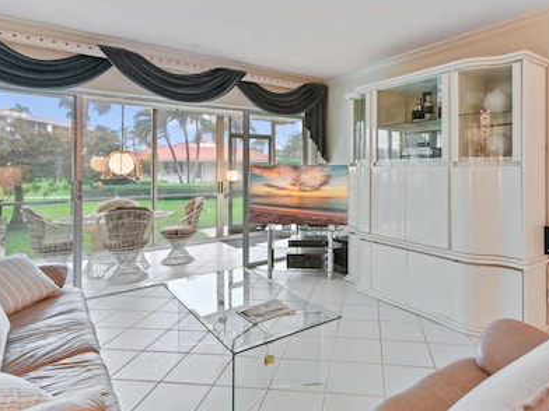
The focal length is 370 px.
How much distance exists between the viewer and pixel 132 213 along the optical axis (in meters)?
4.61

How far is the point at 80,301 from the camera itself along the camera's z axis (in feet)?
8.37

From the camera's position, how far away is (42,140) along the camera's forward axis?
3840 mm

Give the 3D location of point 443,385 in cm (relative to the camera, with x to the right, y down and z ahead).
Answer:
(61, 64, 131)

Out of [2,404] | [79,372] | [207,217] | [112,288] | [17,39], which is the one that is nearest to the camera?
[2,404]

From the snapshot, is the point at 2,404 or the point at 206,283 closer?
the point at 2,404

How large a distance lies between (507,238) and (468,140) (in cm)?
80

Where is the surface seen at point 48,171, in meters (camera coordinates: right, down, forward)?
(-2.13, -0.35, 3.92)

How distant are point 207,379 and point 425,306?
1.80 m

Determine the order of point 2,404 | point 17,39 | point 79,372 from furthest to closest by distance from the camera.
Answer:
point 17,39 > point 79,372 > point 2,404

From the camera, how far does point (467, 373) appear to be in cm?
137

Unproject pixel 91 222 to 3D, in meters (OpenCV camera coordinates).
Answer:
(-2.01, 0.18, 4.56)

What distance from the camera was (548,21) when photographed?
98.0 inches

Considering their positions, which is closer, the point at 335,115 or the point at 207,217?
the point at 335,115

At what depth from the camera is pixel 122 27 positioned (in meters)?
3.24

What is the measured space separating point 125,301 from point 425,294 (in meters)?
2.80

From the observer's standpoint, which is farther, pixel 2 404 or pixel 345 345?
pixel 345 345

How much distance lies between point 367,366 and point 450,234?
1.21 metres

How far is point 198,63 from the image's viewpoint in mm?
3957

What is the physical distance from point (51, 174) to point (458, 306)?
3901 millimetres

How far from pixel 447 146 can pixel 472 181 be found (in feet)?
1.15

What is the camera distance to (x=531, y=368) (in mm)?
762

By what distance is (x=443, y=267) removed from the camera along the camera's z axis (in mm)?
2901
